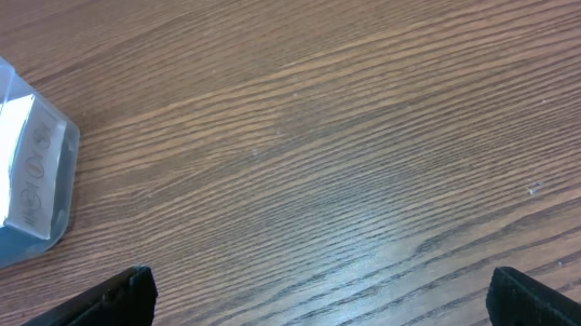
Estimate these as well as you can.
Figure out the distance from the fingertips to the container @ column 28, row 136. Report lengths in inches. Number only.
9.5

